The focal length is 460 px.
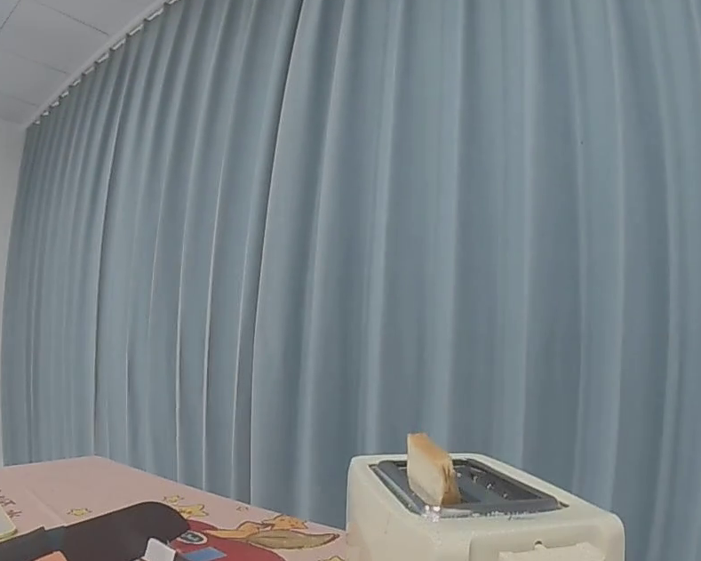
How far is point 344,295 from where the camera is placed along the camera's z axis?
1318 mm

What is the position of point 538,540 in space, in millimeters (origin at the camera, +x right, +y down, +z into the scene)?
(86, 119, 179)

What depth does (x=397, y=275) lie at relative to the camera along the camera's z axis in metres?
1.193

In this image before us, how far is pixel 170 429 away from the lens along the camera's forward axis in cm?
169.4

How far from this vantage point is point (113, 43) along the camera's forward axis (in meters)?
2.681

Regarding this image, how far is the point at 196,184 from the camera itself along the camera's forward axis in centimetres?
179.0

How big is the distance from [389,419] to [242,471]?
1.880ft

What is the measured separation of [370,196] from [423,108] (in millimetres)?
285

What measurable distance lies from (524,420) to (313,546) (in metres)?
0.578

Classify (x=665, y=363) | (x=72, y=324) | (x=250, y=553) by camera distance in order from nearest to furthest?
(x=250, y=553), (x=665, y=363), (x=72, y=324)

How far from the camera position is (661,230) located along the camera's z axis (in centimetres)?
86.6

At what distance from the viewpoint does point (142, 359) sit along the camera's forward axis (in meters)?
1.862

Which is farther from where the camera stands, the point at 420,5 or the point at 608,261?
the point at 420,5

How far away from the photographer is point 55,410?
2.445 m

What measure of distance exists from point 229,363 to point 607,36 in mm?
1418

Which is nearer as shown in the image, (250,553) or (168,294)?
(250,553)

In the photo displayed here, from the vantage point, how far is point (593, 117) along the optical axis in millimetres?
997

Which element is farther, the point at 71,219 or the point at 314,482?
the point at 71,219

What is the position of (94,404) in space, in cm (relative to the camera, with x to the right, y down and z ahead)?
(-127.9, 54.7, 211.5)

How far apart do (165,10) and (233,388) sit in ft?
7.007

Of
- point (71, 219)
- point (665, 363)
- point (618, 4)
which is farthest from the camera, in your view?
point (71, 219)

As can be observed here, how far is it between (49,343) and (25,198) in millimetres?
1423

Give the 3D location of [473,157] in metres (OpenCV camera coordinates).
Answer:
(0.296, -0.314, 1.140)
